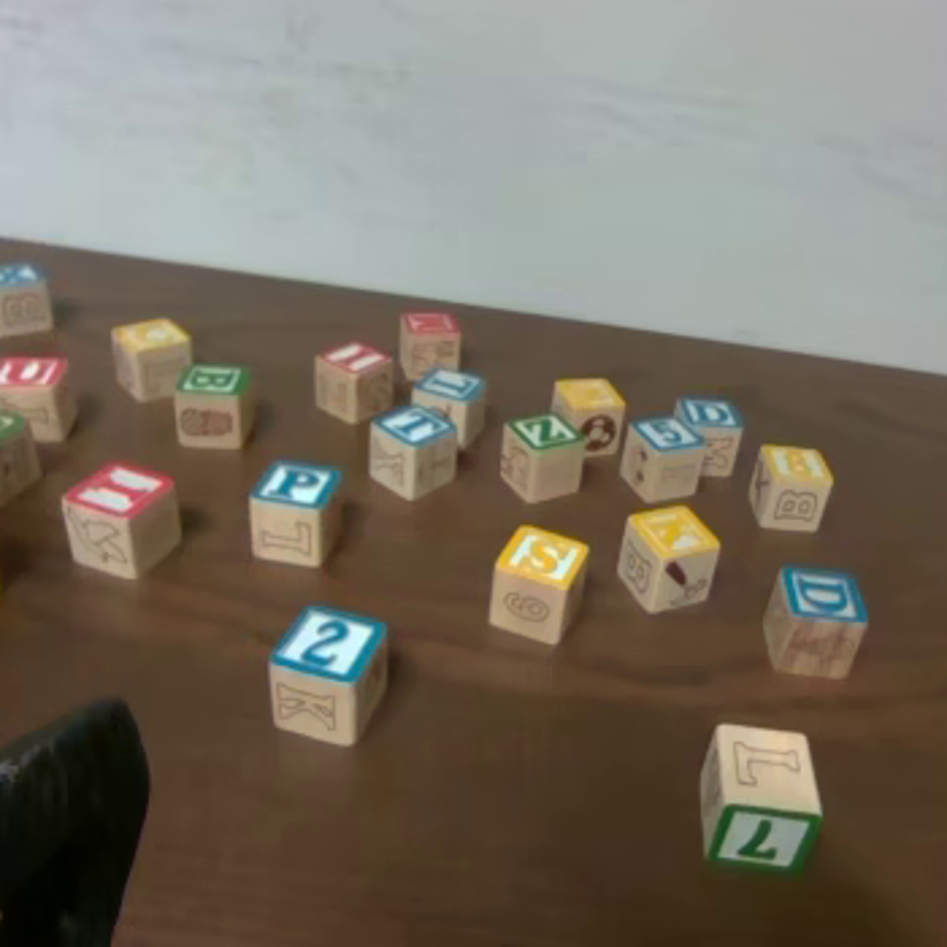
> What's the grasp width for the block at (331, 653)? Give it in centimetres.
3.9
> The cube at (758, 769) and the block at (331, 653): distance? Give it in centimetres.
13.9
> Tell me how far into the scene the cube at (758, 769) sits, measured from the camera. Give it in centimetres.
26.7
